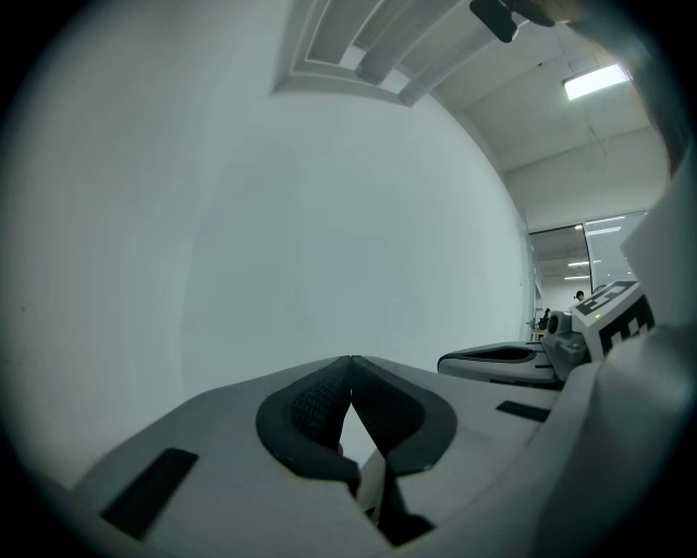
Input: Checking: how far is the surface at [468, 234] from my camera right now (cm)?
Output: About 68 centimeters
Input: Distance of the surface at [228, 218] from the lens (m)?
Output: About 0.27 meters
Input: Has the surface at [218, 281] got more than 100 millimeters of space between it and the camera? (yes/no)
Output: Yes
